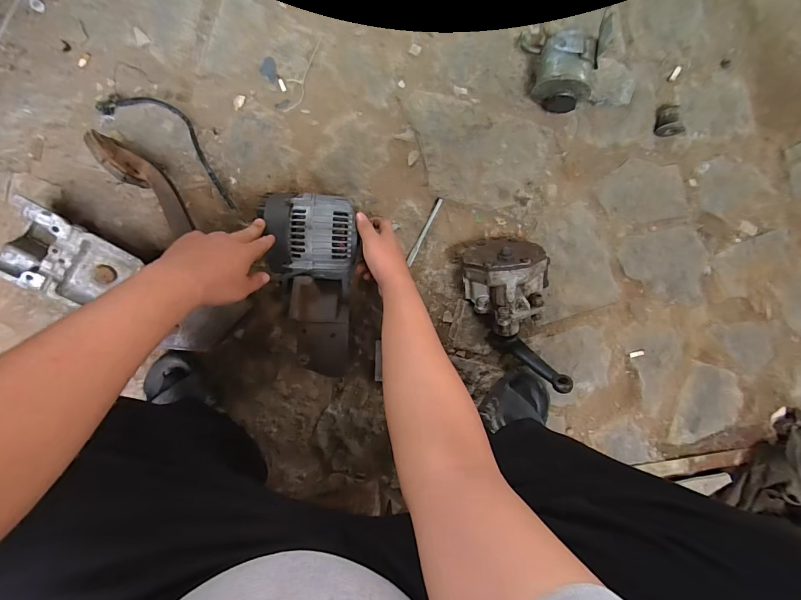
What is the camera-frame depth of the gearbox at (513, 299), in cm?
63.6
